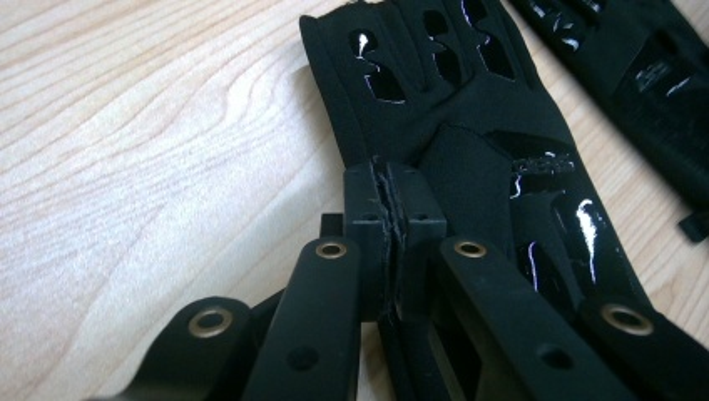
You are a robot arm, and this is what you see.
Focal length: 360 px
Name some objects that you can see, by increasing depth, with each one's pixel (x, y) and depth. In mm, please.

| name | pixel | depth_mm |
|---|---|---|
| black glove | [450, 91] | 147 |
| black glove | [641, 60] | 169 |

